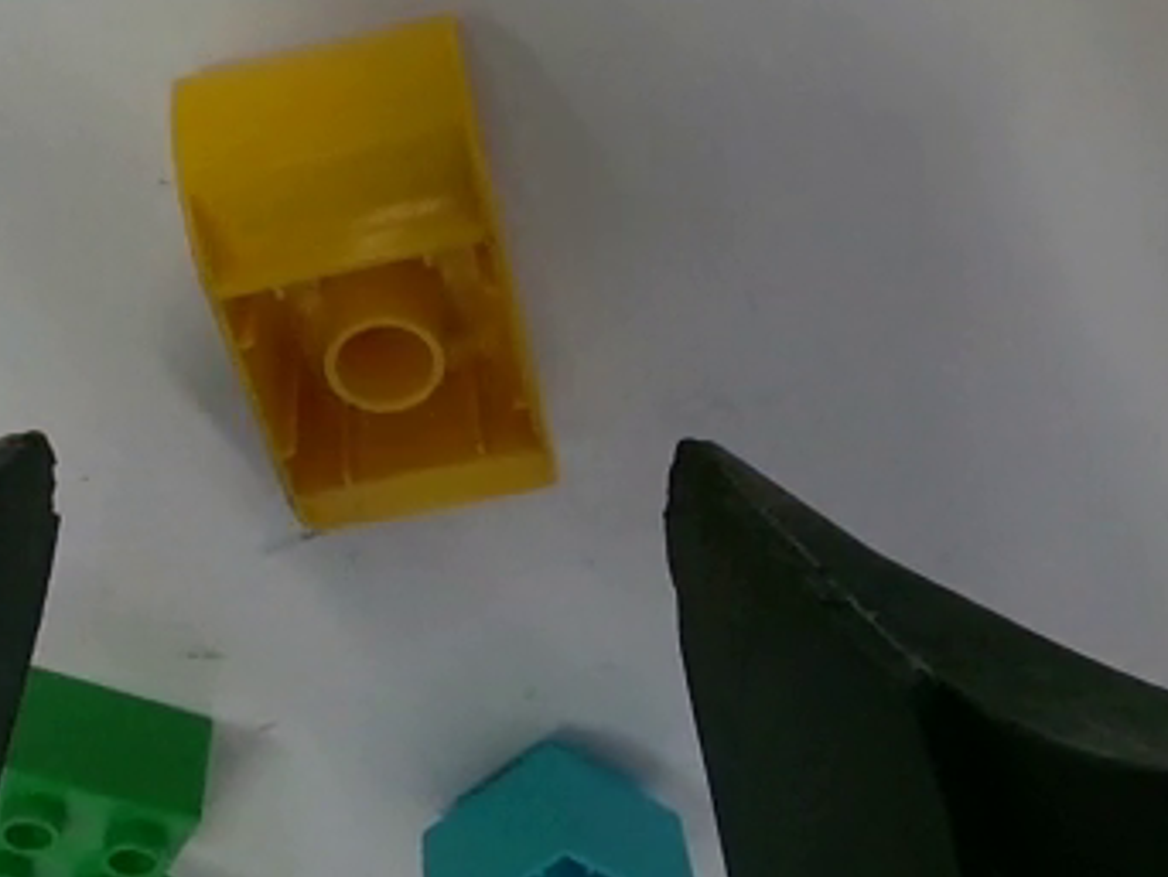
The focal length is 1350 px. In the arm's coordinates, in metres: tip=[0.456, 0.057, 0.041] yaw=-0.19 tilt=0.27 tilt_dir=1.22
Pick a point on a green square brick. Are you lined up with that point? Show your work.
Green square brick: at (107, 766)
Going straight down, the gripper lands at: (353, 418)
Error right in the image ~ -0.039 m
Error up in the image ~ -0.072 m
Image right, in the arm's axes = (cos(yaw), sin(yaw)) = (cos(-0.19), sin(-0.19)) = (0.982, -0.189)
Image up, in the arm's axes = (-sin(yaw), cos(yaw)) = (0.189, 0.982)
Move = error right * image right + error up * image up = -0.039 * (0.982, -0.189) + (-0.072) * (0.189, 0.982) = (-0.052, -0.063) m
Goal = tip + move = (0.456, 0.057) + (-0.052, -0.063) = (0.404, -0.006) m
Distance to move = sqrt((-0.052)**2 + (-0.063)**2) = 0.082 m
Lined up (within 0.02 m)? 0.082 >= 0.02, so no
